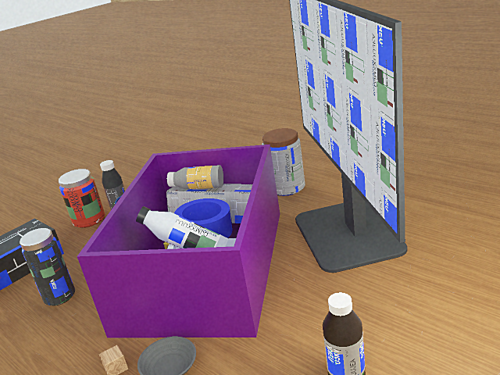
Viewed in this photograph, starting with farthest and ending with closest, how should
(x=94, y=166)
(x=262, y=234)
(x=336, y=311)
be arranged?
(x=94, y=166), (x=262, y=234), (x=336, y=311)

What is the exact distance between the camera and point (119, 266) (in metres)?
0.807

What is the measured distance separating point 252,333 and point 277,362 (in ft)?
0.225

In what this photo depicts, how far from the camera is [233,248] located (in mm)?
764

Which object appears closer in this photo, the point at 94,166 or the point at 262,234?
the point at 262,234

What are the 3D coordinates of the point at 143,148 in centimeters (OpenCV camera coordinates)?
(-33.8, -12.5, 165.0)

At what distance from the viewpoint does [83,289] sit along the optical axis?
3.358ft

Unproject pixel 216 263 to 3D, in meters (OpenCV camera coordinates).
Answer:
(-0.049, 0.113, 0.776)

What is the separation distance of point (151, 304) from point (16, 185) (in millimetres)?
900

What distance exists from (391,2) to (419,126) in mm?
1983

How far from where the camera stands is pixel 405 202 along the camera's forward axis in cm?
112.6

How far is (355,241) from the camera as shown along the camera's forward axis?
1009 mm

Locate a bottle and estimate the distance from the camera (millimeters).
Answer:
(343, 337), 673 millimeters

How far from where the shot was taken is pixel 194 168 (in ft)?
3.514

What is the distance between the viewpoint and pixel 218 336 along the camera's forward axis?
2.779ft

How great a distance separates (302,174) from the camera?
4.036ft

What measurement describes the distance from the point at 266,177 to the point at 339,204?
0.708 feet

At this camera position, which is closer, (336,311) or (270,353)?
(336,311)
